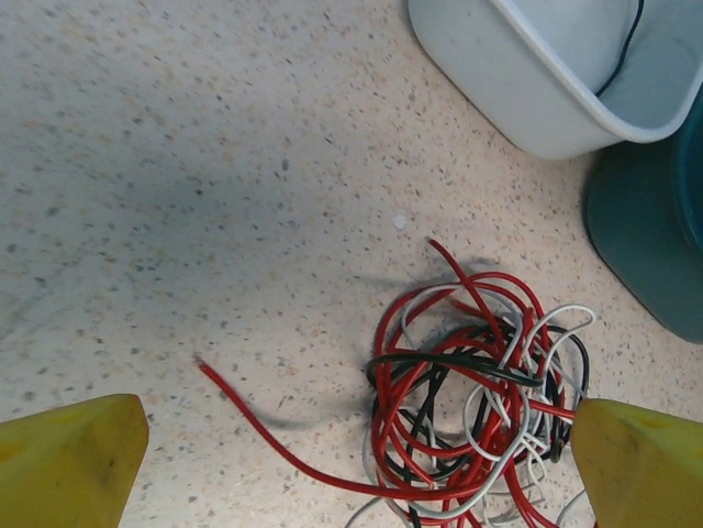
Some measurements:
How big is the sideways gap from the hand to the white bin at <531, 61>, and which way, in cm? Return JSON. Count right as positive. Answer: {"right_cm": 7.8}
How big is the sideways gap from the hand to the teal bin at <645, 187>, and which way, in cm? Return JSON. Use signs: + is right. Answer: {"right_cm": 15.1}
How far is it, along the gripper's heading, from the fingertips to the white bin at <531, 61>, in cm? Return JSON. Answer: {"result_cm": 14.9}
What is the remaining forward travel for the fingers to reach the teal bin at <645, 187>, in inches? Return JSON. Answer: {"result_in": 6.0}
